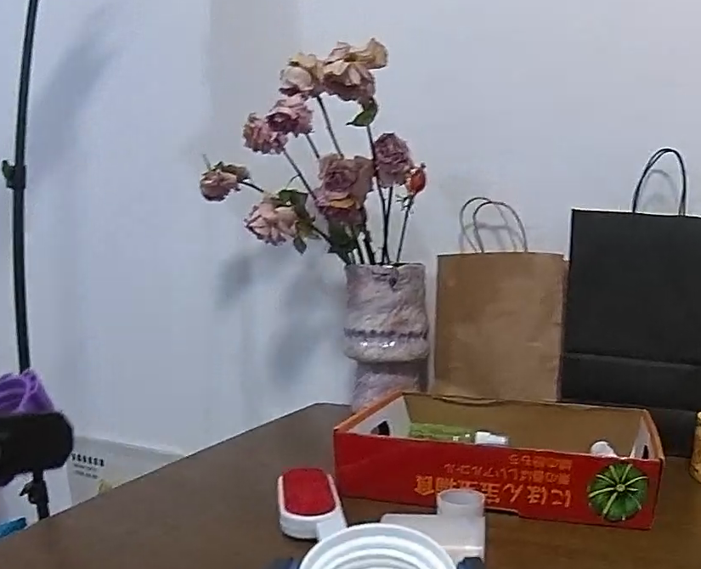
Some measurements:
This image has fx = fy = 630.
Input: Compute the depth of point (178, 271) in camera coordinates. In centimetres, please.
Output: About 128.4 centimetres.
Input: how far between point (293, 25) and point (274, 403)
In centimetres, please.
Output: Just about 73.3 centimetres.
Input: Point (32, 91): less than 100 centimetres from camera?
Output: No.
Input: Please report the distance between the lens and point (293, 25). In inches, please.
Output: Somewhere near 45.2 inches.
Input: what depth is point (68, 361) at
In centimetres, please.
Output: The camera is 145.8 centimetres from point (68, 361).
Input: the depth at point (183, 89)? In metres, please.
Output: The depth is 1.271 metres.
